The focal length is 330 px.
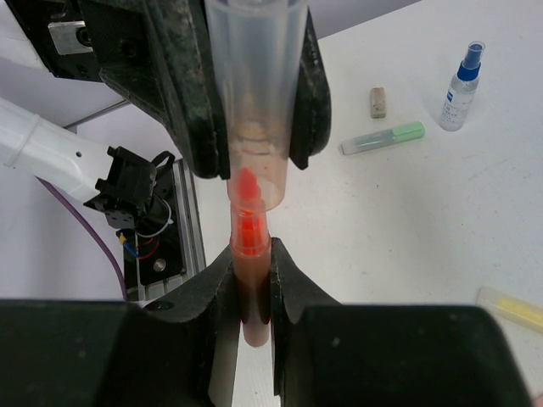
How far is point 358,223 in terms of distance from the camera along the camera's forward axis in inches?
17.66

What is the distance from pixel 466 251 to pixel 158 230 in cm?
41.8

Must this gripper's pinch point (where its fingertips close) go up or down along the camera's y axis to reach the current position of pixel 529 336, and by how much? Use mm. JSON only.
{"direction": "down", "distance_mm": 118}

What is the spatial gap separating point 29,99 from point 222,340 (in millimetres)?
748

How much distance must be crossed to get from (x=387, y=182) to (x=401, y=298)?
16.1 centimetres

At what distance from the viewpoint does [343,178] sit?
19.09 inches

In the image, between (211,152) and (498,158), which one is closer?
(211,152)

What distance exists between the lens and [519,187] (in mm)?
417

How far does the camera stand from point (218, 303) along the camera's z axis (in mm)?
78

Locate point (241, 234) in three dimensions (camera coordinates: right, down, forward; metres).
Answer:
(-0.008, 0.007, 0.089)

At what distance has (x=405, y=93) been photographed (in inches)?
20.68

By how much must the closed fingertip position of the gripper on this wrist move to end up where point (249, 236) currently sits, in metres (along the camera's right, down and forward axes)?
(0.000, -0.009, -0.061)

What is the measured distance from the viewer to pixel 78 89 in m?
0.64

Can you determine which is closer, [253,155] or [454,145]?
[253,155]

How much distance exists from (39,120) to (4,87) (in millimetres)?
364

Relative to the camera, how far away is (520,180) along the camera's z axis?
0.42 m

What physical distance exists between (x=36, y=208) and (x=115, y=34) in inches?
25.96

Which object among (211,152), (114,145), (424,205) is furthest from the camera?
(114,145)

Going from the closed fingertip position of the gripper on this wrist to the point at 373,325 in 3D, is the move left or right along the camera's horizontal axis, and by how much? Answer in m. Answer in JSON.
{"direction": "right", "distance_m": 0.017}

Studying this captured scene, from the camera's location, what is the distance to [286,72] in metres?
0.05

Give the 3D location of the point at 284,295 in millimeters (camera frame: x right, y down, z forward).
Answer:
(3, 22, 84)

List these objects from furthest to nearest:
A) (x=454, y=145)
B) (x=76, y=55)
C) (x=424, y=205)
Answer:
(x=454, y=145) → (x=424, y=205) → (x=76, y=55)

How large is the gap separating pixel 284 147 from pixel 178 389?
0.152 feet

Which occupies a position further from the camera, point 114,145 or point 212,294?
point 114,145

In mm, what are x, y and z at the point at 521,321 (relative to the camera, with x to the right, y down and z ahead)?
(265, 121, 349)

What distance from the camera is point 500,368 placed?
31 millimetres

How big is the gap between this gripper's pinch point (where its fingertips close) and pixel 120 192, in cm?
30.5
